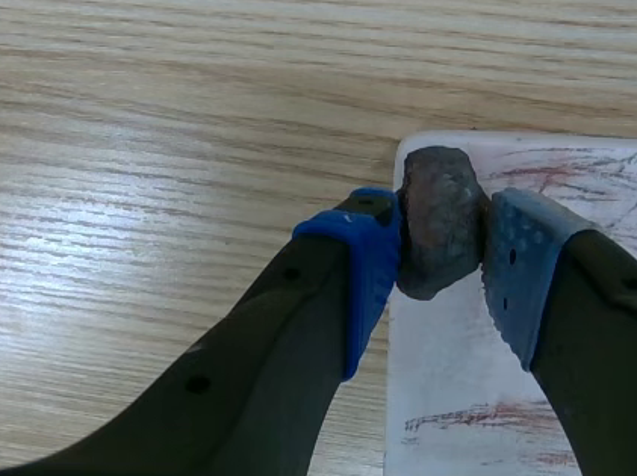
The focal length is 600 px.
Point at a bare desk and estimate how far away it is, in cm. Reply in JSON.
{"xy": [189, 14], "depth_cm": 12.1}
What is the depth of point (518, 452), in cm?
13.9
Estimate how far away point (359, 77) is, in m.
0.12
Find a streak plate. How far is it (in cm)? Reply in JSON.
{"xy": [599, 212], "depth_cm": 11.8}
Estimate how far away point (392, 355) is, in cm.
13.6
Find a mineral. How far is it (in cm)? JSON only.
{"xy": [439, 212], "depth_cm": 13.3}
